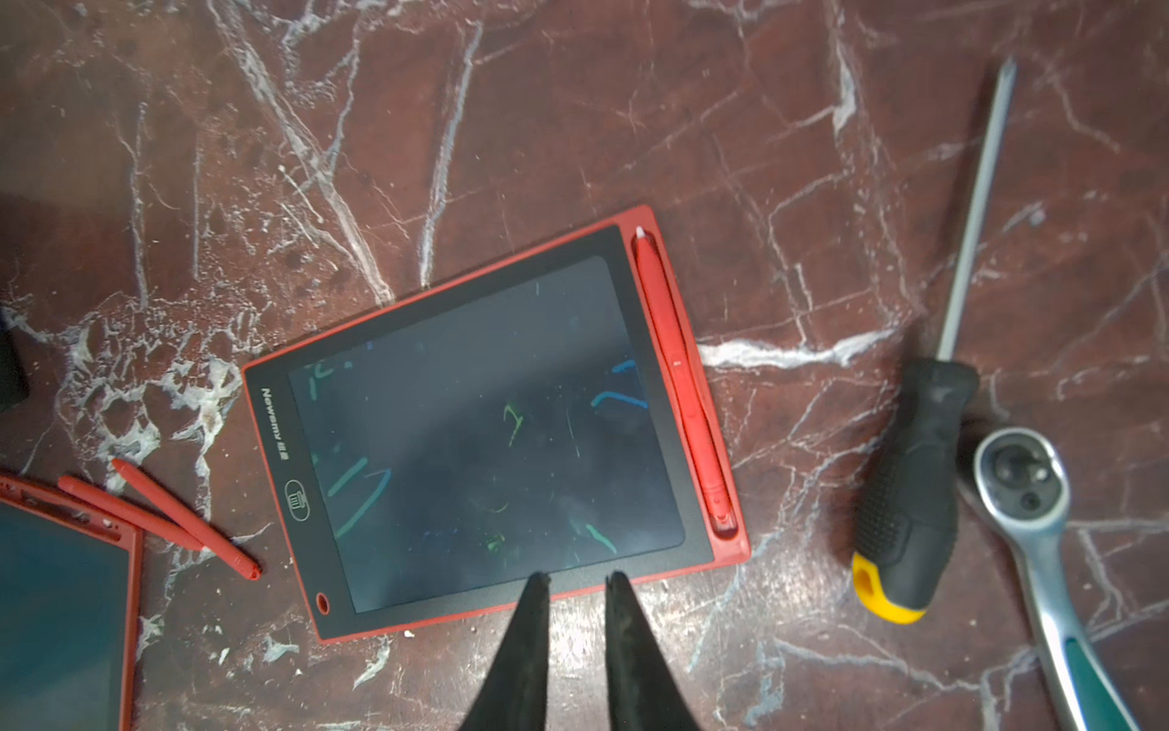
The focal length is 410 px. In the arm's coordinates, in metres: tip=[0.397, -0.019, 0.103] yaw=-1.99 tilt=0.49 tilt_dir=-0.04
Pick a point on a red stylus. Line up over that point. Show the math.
Red stylus: pixel (651, 272)
Going straight down, the gripper lands at: (615, 483)
Gap right in the picture ~ 0.015 m
Gap up in the picture ~ 0.083 m
Picture right, in the arm's axes = (cos(yaw), sin(yaw)) = (cos(-1.99), sin(-1.99)) = (-0.407, -0.913)
Picture up, in the arm's axes = (-sin(yaw), cos(yaw)) = (0.913, -0.407)
Move = gap right * picture right + gap up * picture up = 0.015 * (-0.407, -0.913) + 0.083 * (0.913, -0.407) = (0.070, -0.047) m
New position = tip + move = (0.397, -0.019) + (0.070, -0.047) = (0.467, -0.066) m
Distance to move = sqrt(0.070**2 + (-0.047)**2) = 0.084 m
Lined up before moving (within 0.02 m)? 0.084 >= 0.02, so no
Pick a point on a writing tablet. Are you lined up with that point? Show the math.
Writing tablet: pixel (477, 455)
Going straight down, the gripper lands at: (615, 483)
Gap right in the picture ~ -0.066 m
Gap up in the picture ~ 0.008 m
Picture right, in the arm's axes = (cos(yaw), sin(yaw)) = (cos(-1.99), sin(-1.99)) = (-0.407, -0.913)
Picture up, in the arm's axes = (-sin(yaw), cos(yaw)) = (0.913, -0.407)
Move = gap right * picture right + gap up * picture up = -0.066 * (-0.407, -0.913) + 0.008 * (0.913, -0.407) = (0.034, 0.057) m
New position = tip + move = (0.397, -0.019) + (0.034, 0.057) = (0.431, 0.038) m
Distance to move = sqrt(0.034**2 + 0.057**2) = 0.066 m
Lined up (within 0.02 m)? 0.066 >= 0.02, so no
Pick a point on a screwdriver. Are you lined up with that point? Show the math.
Screwdriver: pixel (907, 508)
Going straight down, the gripper lands at: (615, 483)
Gap right in the picture ~ 0.102 m
Gap up in the picture ~ 0.003 m
Picture right, in the arm's axes = (cos(yaw), sin(yaw)) = (cos(-1.99), sin(-1.99)) = (-0.407, -0.913)
Picture up, in the arm's axes = (-sin(yaw), cos(yaw)) = (0.913, -0.407)
Move = gap right * picture right + gap up * picture up = 0.102 * (-0.407, -0.913) + 0.003 * (0.913, -0.407) = (-0.039, -0.094) m
New position = tip + move = (0.397, -0.019) + (-0.039, -0.094) = (0.358, -0.113) m
Distance to move = sqrt((-0.039)**2 + (-0.094)**2) = 0.102 m
Lined up (within 0.02 m)? 0.102 >= 0.02, so no
